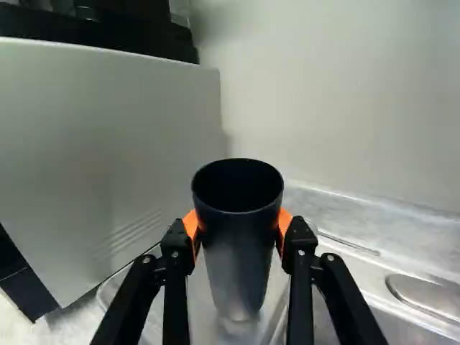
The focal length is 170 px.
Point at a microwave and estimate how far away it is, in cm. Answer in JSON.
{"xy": [107, 157], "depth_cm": 21.7}
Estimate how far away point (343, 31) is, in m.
0.273
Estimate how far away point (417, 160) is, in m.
0.276
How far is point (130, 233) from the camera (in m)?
0.267
